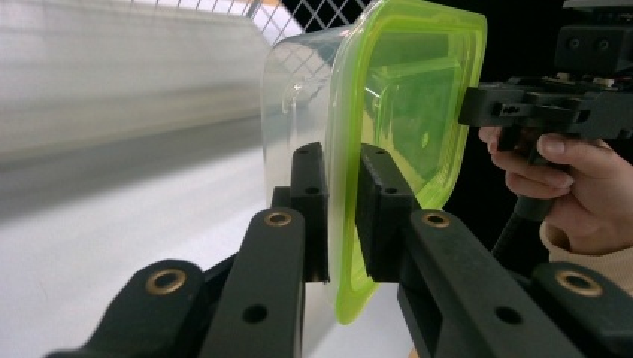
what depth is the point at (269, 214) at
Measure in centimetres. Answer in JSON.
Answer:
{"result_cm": 7.6}
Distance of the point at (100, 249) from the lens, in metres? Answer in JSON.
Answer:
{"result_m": 0.213}
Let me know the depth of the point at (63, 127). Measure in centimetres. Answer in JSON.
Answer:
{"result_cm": 23.7}
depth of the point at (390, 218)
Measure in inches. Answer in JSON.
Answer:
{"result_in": 3.3}
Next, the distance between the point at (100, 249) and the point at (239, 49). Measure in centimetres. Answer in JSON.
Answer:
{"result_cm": 31.2}
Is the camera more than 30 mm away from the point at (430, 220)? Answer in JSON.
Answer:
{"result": true}
